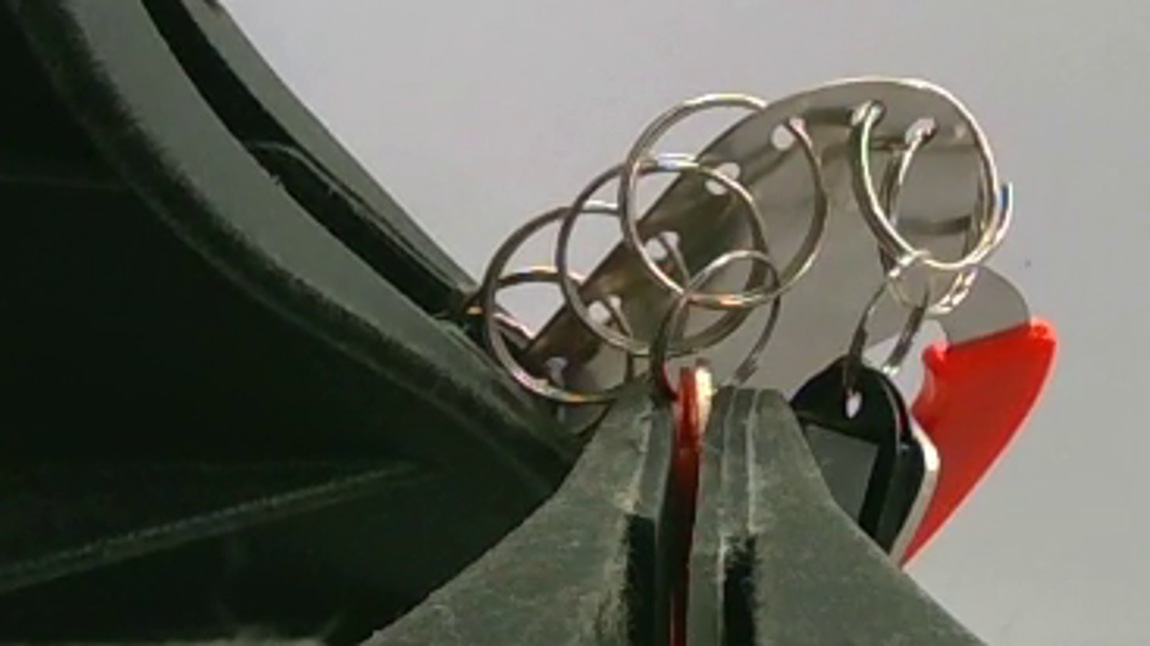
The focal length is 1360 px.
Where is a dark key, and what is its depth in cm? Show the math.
Position in the image: (850, 406)
Endpoints: (832, 365), (904, 525)
Size in pixels = sqrt((904 - 832)^2 + (525 - 365)^2) = 175 px
True size ≈ 1.9 cm
Distance from the camera = focal length * true size / size in pixels = 1360 * 1.9 / 175 = 14.8 cm
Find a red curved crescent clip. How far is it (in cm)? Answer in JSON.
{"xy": [982, 374], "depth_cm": 19.0}
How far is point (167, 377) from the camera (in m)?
0.12
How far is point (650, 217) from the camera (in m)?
0.14
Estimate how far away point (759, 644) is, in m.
0.08
